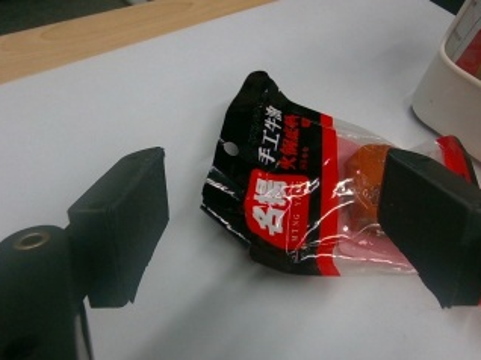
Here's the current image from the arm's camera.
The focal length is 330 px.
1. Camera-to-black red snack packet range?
17.0 cm
